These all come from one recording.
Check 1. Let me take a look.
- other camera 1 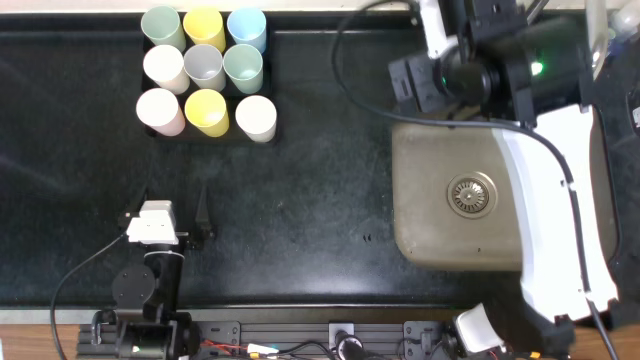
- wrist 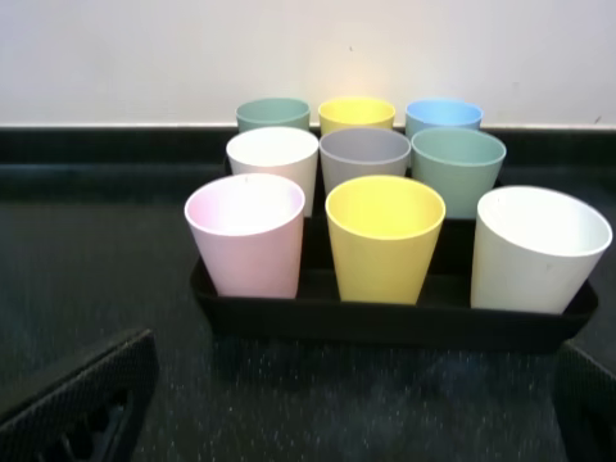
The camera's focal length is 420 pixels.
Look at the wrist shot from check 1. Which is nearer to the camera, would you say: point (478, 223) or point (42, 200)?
point (478, 223)
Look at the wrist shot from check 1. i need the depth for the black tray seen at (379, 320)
269 mm
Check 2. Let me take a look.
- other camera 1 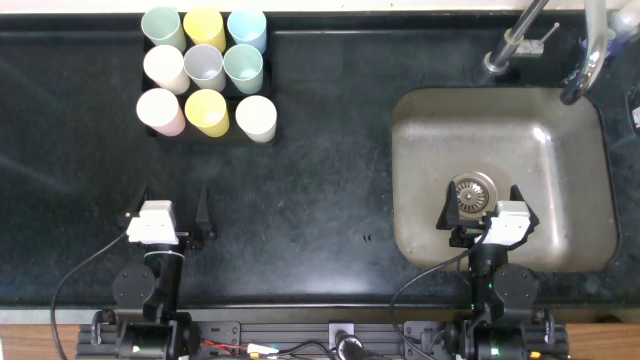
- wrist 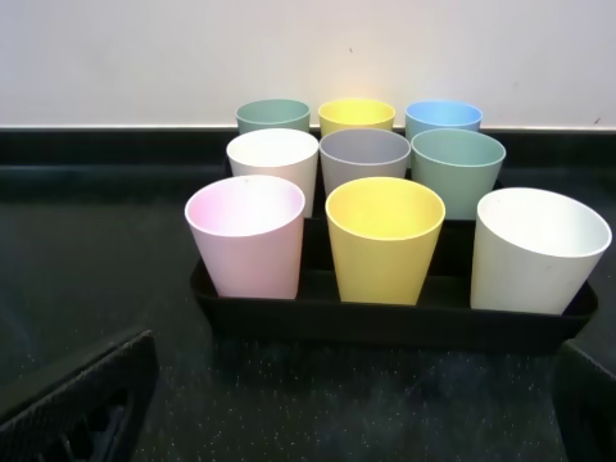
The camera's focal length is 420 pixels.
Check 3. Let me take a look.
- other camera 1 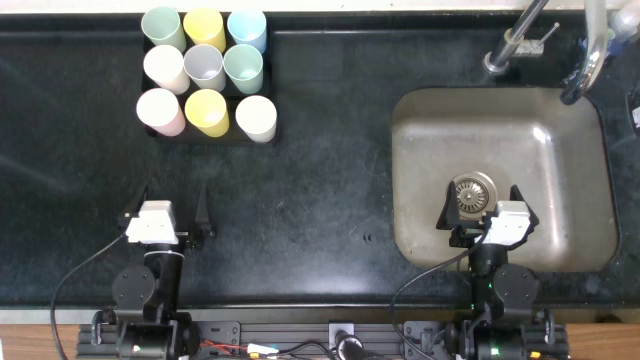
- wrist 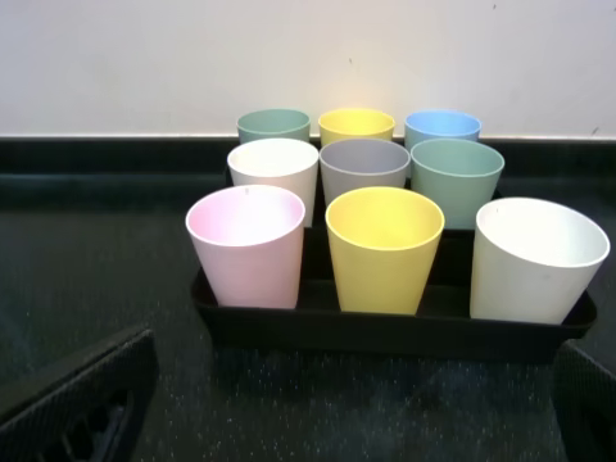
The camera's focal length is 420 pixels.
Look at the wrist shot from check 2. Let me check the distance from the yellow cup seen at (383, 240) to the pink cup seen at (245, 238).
82 mm
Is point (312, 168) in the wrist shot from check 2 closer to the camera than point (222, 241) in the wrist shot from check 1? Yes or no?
no
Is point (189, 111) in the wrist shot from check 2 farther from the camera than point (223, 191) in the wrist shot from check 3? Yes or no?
yes
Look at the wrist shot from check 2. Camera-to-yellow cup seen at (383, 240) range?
242 mm
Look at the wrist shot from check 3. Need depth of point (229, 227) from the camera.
314 mm
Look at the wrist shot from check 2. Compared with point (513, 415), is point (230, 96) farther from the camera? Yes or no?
yes
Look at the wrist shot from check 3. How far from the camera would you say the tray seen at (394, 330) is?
266 mm
